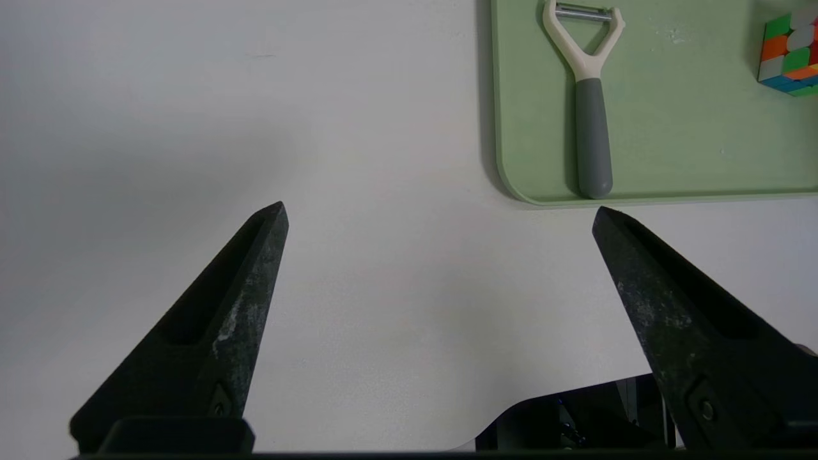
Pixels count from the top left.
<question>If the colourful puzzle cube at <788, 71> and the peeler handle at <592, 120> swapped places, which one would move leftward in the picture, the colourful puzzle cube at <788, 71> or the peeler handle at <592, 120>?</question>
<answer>the colourful puzzle cube</answer>
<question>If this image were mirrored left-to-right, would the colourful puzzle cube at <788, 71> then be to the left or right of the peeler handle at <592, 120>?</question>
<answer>left</answer>
